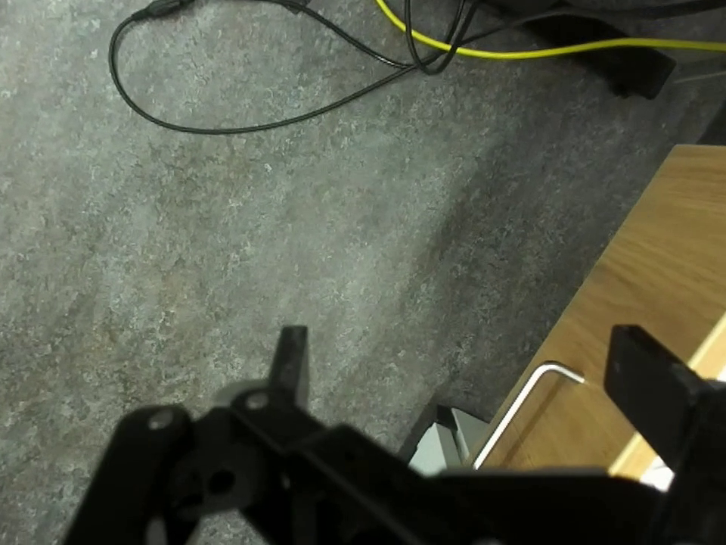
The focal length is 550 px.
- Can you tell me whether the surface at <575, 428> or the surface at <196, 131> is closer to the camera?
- The surface at <575, 428>.
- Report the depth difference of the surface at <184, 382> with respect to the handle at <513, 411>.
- Approximately 88.3 cm.
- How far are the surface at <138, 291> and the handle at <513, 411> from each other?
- Approximately 103.3 cm.
